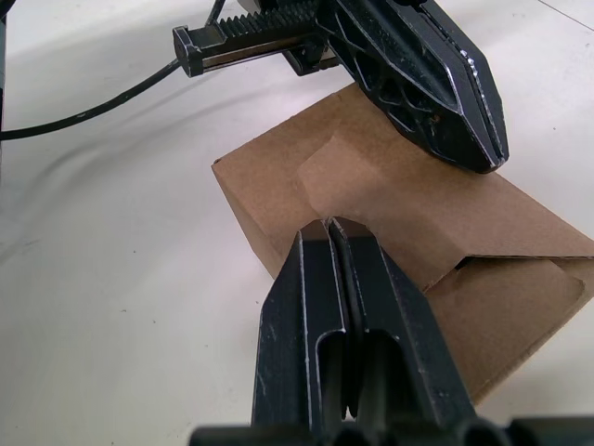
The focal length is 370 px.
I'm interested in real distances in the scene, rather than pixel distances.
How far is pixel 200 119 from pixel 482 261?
0.631 feet

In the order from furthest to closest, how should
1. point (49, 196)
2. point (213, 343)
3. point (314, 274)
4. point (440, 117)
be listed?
point (49, 196) > point (213, 343) > point (440, 117) > point (314, 274)

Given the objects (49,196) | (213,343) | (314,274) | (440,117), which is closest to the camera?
(314,274)

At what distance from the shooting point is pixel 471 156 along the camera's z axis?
99mm

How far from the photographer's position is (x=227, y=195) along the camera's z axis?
12.5 cm

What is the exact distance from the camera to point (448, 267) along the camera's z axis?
0.300 feet

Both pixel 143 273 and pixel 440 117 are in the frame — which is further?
pixel 143 273

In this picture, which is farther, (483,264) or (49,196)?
(49,196)

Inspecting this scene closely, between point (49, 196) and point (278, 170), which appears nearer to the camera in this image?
point (278, 170)

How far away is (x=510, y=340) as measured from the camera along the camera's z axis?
81 millimetres

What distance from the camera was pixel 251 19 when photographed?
121 millimetres

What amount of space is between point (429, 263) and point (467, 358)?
0.024 metres

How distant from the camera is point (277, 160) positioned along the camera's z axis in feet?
0.395

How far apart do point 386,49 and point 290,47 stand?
0.041m

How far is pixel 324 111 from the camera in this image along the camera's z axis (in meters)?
0.127

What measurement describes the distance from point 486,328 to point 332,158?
6.5cm

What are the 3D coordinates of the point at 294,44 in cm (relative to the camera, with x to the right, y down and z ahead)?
(0.2, -6.2, 12.8)

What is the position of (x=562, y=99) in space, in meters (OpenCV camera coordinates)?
(0.155, -0.066, 0.198)

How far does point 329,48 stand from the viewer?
13.2 cm

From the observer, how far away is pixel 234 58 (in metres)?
0.120

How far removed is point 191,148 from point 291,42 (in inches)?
4.48

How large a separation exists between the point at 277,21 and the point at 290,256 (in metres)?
0.085

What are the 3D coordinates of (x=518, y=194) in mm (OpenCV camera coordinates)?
(65, -7, 101)
